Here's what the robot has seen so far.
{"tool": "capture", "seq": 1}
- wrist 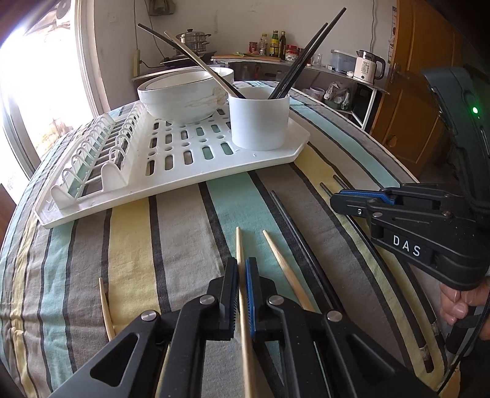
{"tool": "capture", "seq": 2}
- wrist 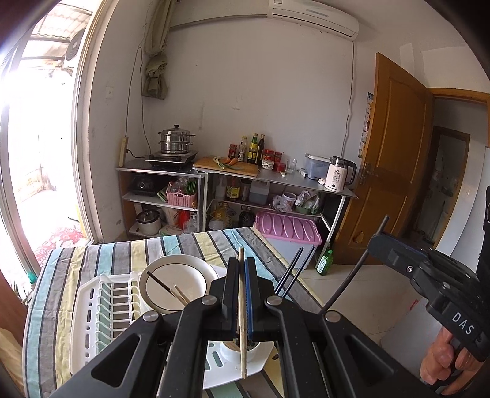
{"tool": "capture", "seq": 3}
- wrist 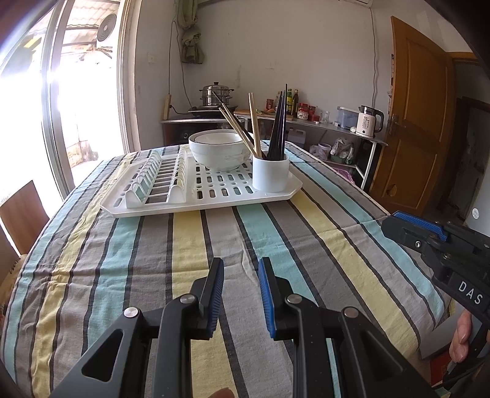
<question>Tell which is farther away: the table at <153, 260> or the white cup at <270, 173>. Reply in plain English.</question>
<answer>I'd go with the white cup.</answer>
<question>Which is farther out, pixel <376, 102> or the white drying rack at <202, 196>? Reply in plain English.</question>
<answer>Pixel <376, 102> is the more distant one.</answer>
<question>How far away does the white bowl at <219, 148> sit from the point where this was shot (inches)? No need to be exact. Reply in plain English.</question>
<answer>14 inches, roughly.</answer>
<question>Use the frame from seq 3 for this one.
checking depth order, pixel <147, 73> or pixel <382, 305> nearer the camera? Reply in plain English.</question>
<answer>Pixel <382, 305> is the nearer one.</answer>
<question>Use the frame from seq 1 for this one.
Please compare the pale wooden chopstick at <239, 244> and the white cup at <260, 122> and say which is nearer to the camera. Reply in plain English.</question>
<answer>It's the pale wooden chopstick.</answer>
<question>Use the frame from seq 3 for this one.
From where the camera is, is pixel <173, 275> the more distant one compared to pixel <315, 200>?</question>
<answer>No.</answer>
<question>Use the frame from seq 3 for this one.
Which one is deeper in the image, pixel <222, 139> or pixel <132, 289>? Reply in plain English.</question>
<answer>Pixel <222, 139> is further away.</answer>
